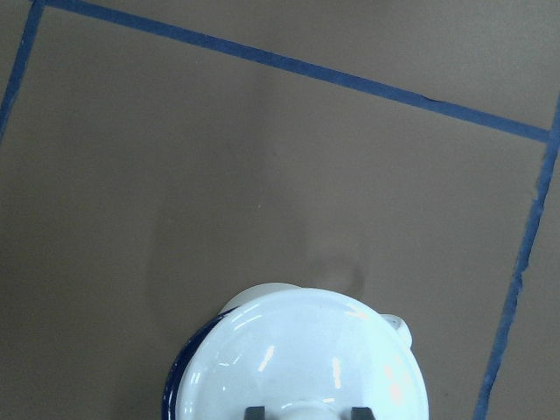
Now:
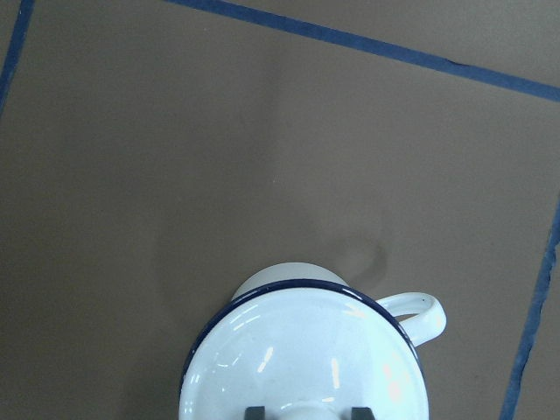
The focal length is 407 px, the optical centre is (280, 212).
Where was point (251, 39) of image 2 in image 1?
[240, 73]
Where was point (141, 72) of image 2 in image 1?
[135, 101]
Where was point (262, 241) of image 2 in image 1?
[246, 262]
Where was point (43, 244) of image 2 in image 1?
[38, 262]
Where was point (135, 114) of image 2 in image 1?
[129, 140]
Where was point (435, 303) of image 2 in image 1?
[402, 325]
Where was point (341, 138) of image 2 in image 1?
[323, 167]
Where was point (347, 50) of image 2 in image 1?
[330, 85]
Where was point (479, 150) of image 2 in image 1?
[451, 180]
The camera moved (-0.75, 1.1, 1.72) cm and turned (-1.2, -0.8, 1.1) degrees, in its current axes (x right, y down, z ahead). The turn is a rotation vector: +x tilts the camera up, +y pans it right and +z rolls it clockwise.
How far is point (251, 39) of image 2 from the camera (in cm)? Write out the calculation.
Match in image 1: (240, 73)
Lens distortion: small
Corrected for the turn = (240, 73) rotated by (1.2, 0.8, -1.1) degrees = (243, 64)
Disparity in y = 64 − 39 = 25 px
Pixels from centre = 64 − 212 = -148 px
Depth = (focal length × move down − pixels from centre × move ahead) / disparity = (407 × 1.1 − (-148) × 1.72) / 25 = (447.7 − (-254.56)) / 25 = 702.26 / 25 = 28.1 cm
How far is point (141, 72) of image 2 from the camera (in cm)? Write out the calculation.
Match in image 1: (135, 101)
Lens distortion: small
Corrected for the turn = (135, 101) rotated by (1.2, 0.8, -1.1) degrees = (138, 95)
Disparity in y = 95 − 72 = 23 px
Pixels from centre = 95 − 212 = -117 px
Depth = (focal length × move down − pixels from centre × move ahead) / disparity = (407 × 1.1 − (-117) × 1.72) / 23 = (447.7 − (-201.24)) / 23 = 648.94 / 23 = 28.2 cm
